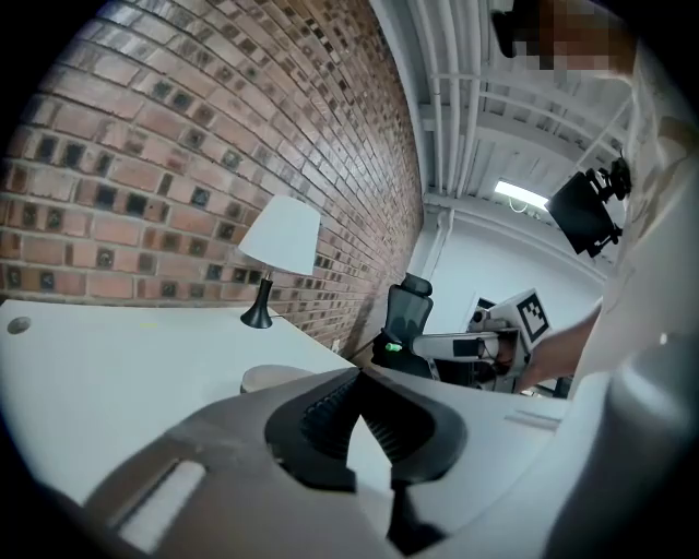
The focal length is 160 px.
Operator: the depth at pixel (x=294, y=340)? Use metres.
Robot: 0.454 metres
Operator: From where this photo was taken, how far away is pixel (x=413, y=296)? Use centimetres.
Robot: 142.7 centimetres
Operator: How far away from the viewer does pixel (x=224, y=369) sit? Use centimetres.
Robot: 24.1 centimetres
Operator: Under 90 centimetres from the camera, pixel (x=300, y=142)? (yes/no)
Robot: yes
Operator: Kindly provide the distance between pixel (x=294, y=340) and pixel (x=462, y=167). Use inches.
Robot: 92.5 inches
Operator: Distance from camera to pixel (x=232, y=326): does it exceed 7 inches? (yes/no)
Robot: yes
